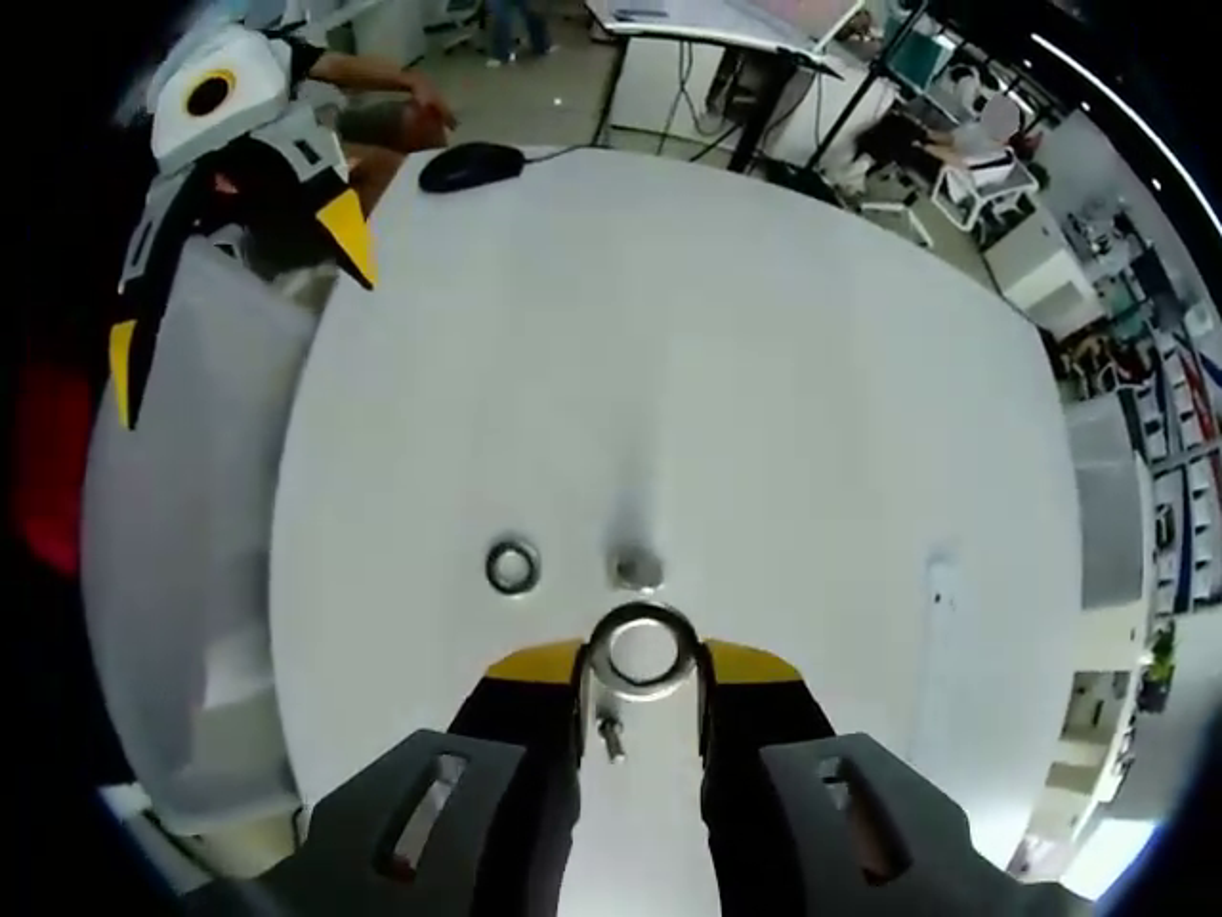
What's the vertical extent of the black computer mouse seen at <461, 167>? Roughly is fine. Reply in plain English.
I'd say 3 cm.
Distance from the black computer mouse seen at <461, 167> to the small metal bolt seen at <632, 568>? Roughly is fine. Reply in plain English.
Somewhere around 40 cm.
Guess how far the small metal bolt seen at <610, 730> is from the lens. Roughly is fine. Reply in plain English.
Approximately 22 cm.
